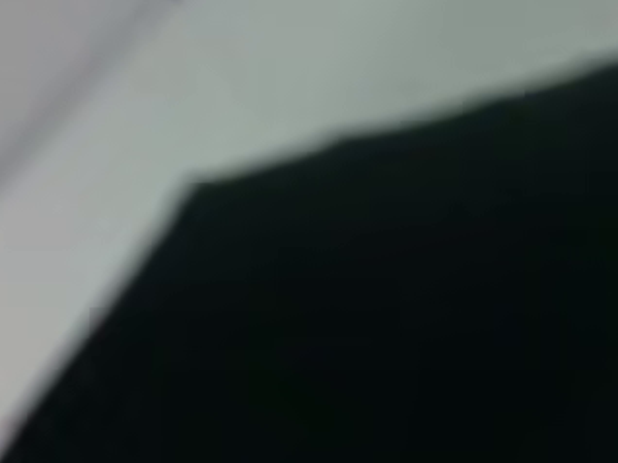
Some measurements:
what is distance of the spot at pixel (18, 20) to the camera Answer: Roughly 1.054 m.
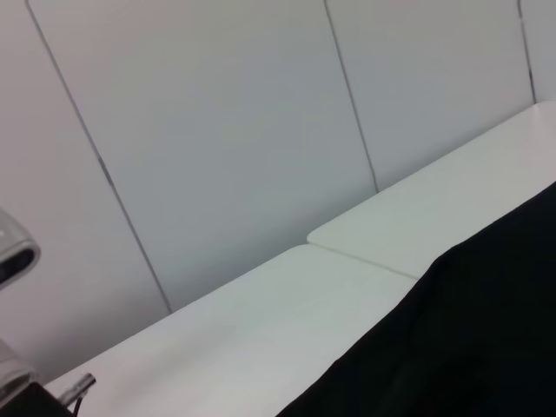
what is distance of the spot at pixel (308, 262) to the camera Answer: Roughly 0.724 m.
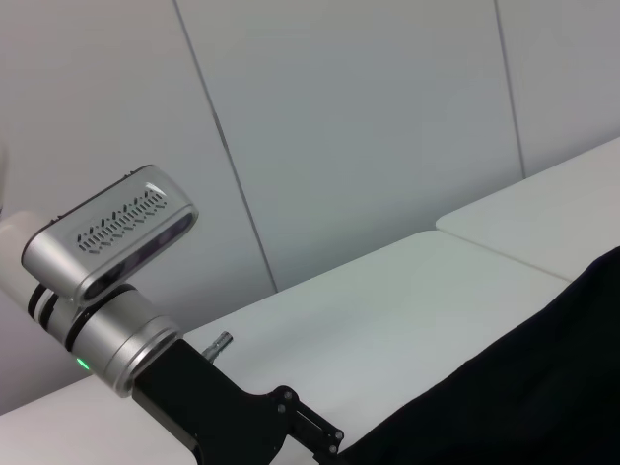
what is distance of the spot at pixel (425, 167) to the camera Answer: Roughly 0.828 m.
